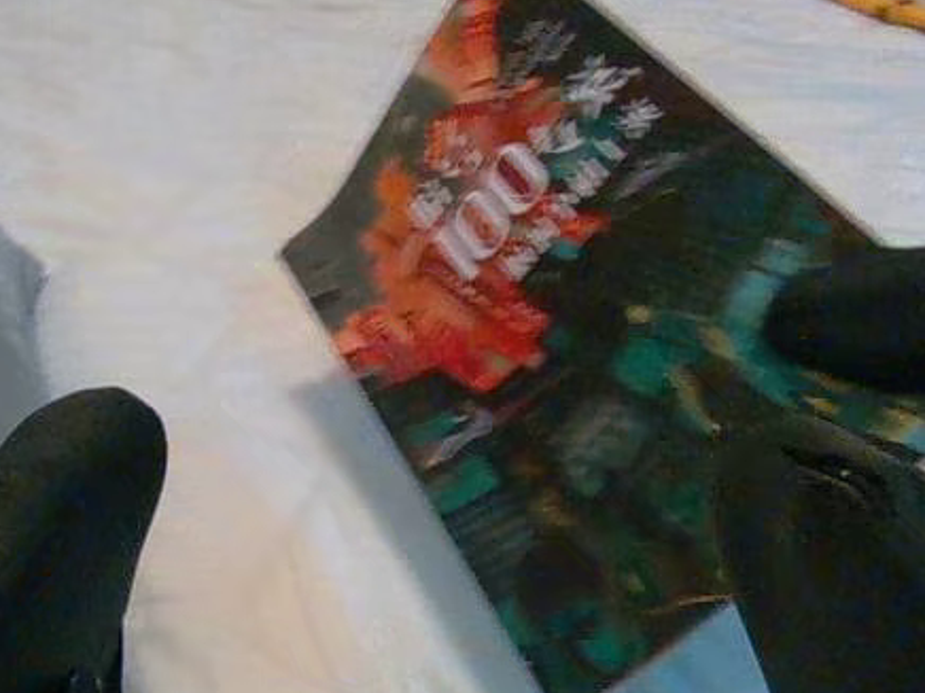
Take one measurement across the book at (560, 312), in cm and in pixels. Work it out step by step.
Actual size ≈ 14.1 cm
Edge pixels: (394, 434), (774, 157)
Size in pixels = √((774 - 394)² + (434 - 157)²) = 470 px
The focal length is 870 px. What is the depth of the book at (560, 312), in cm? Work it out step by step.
Depth = focal length · actual size / size in pixels = 870 · 14.1 / 470 = 26.1 cm
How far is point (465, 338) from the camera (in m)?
0.28
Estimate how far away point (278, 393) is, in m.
0.40
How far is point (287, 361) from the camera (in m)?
0.42
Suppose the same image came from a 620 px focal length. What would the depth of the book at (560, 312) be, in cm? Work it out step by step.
Depth = focal length · actual size / size in pixels = 620 · 14.1 / 470 = 18.6 cm
